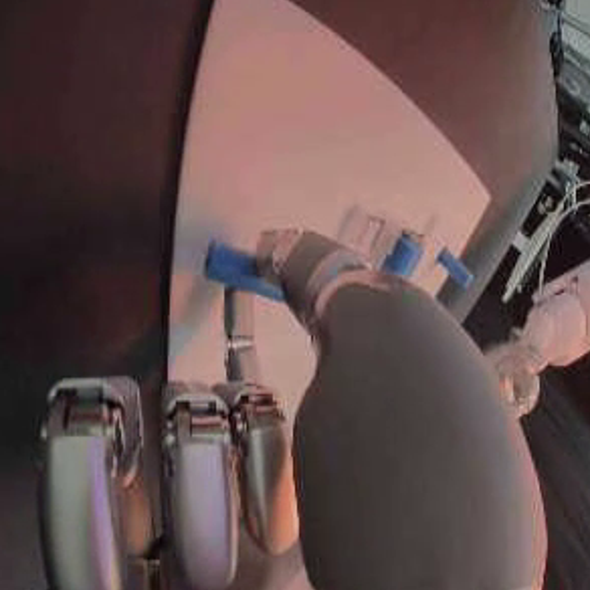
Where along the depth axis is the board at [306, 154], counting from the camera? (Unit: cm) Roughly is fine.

14

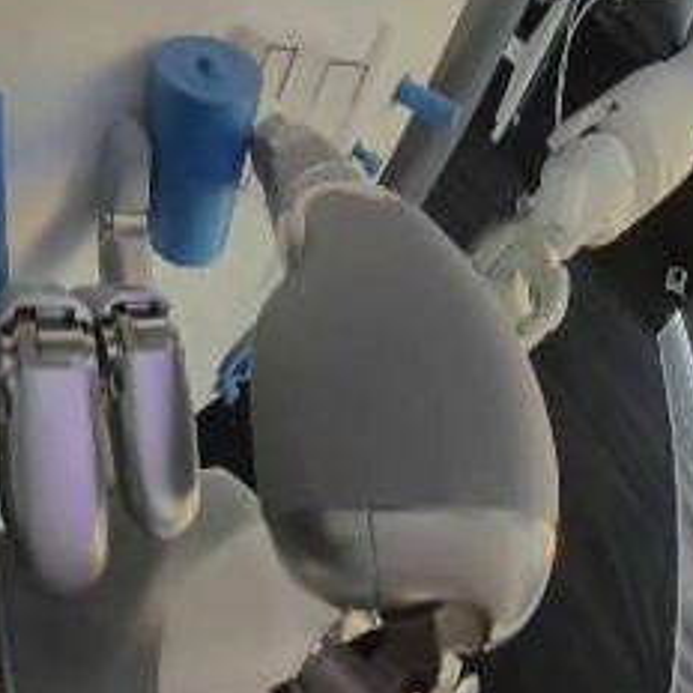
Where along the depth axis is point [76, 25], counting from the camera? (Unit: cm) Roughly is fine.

7

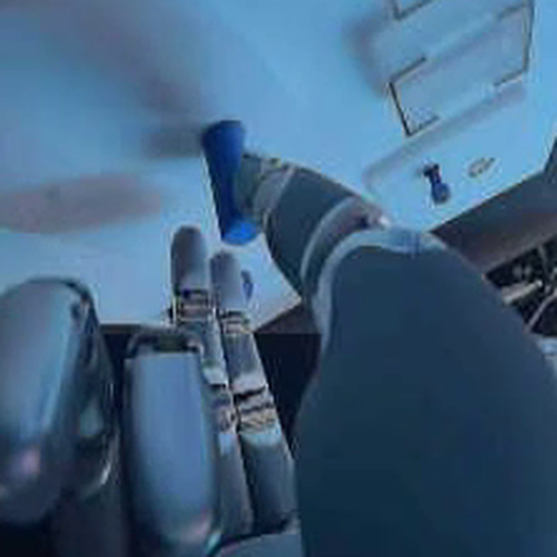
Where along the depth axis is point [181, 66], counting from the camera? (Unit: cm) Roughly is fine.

11

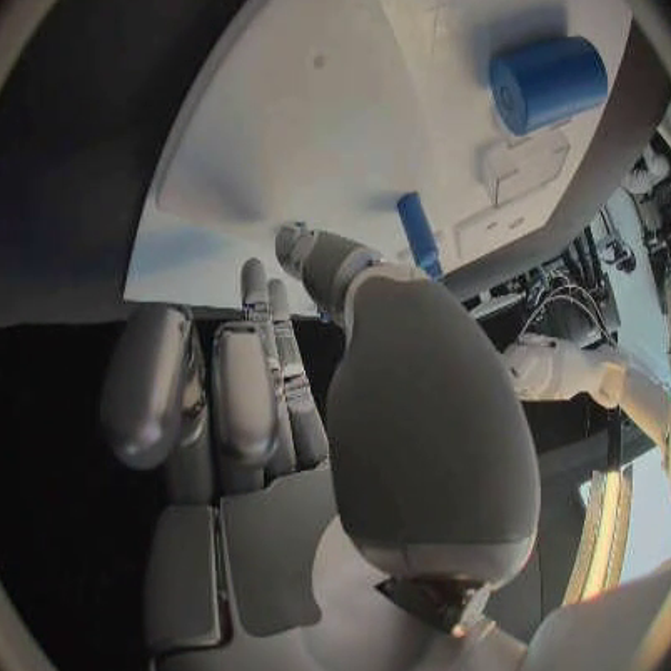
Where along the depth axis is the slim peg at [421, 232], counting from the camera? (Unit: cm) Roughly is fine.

13

